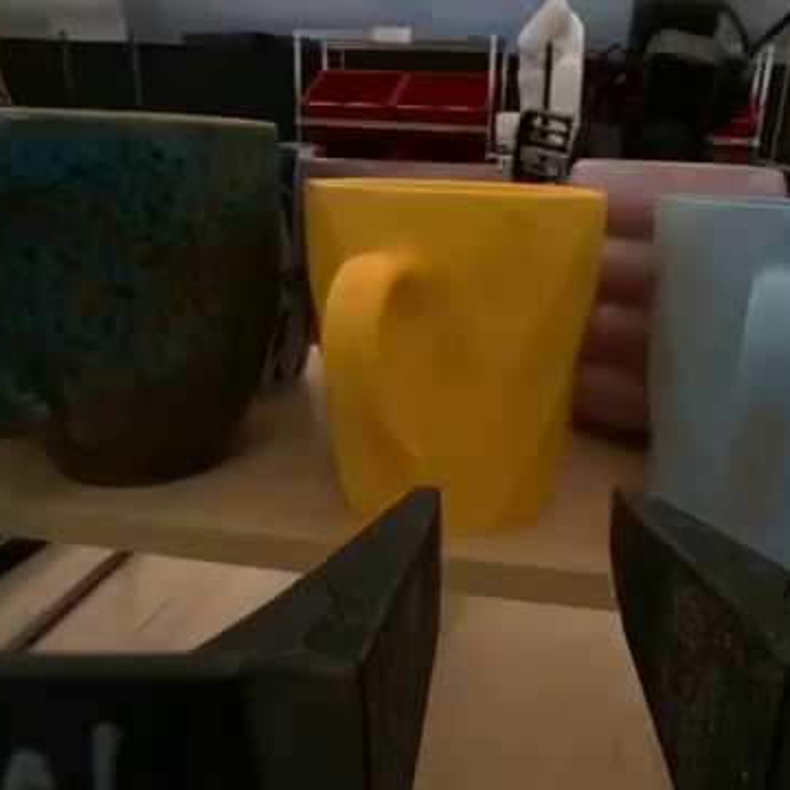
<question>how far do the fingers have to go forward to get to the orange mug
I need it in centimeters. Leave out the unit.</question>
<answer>8.7</answer>
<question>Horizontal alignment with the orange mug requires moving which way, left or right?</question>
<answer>left</answer>
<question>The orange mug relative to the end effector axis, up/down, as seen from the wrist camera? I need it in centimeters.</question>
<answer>up by 0.6</answer>
